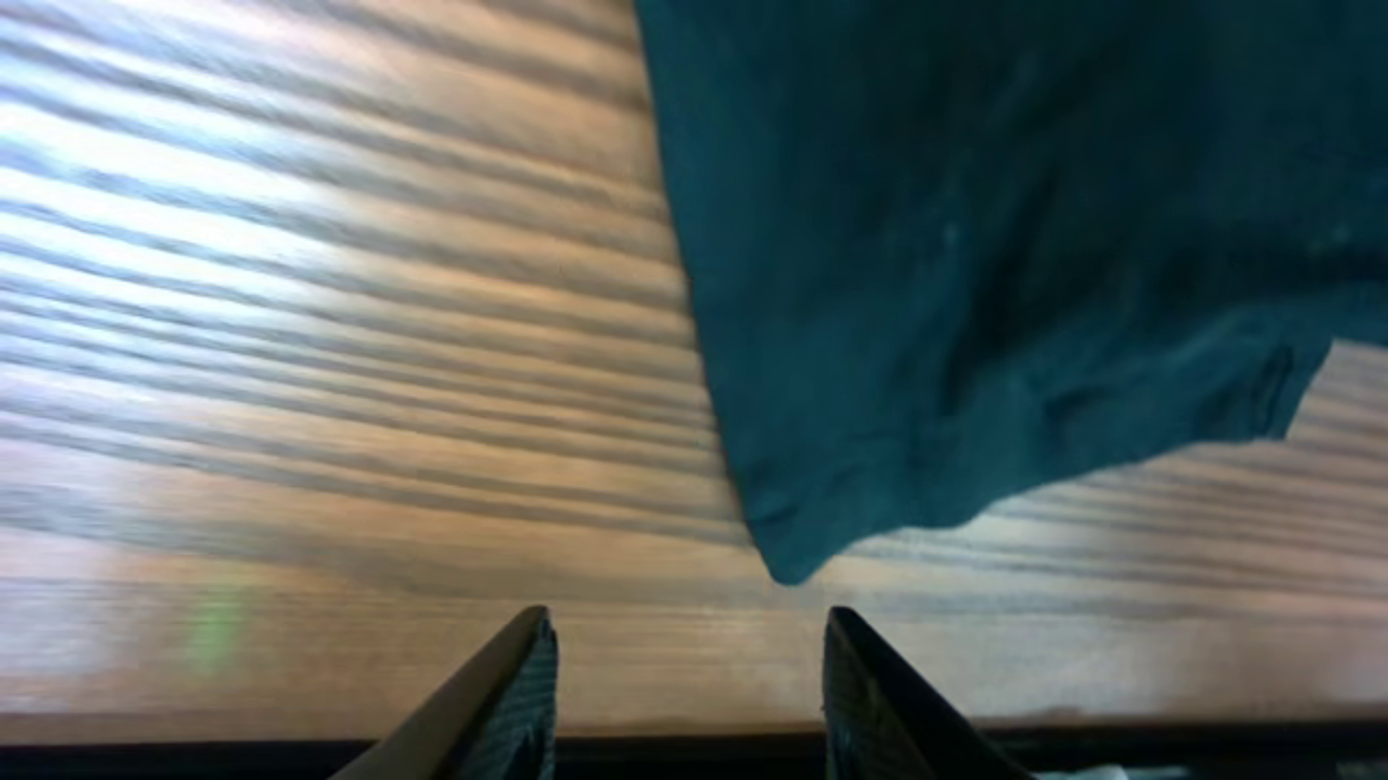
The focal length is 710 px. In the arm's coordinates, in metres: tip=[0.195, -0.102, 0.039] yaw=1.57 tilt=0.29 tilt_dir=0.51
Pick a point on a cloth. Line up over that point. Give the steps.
Cloth: pixel (1029, 204)
Going straight down, the gripper lands at: (651, 388)
Gap right in the picture ≈ 0.064 m
Gap up in the picture ≈ 0.035 m
Picture right, in the arm's axes = (cos(yaw), sin(yaw)) = (cos(1.57), sin(1.57)) = (0.001, 1.000)
Picture up, in the arm's axes = (-sin(yaw), cos(yaw)) = (-1.000, 0.001)
Move = gap right × picture right + gap up × picture up = 0.064 × (0.001, 1.000) + 0.035 × (-1.000, 0.001) = (-0.035, 0.064) m
Goal = tip + move = (0.195, -0.102) + (-0.035, 0.064) = (0.160, -0.038) m
Distance to move = √((-0.035)² + 0.064²) = 0.073 m
Lined up already (within 0.02 m)? 0.073 ≥ 0.02, so no
